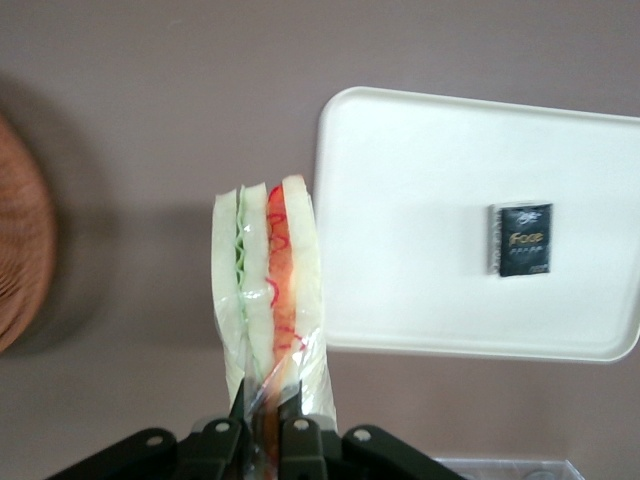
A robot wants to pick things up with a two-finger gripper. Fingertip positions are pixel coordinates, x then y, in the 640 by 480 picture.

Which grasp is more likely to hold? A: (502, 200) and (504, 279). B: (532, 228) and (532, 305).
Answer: A

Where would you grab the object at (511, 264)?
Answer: [[482, 241], [556, 237]]

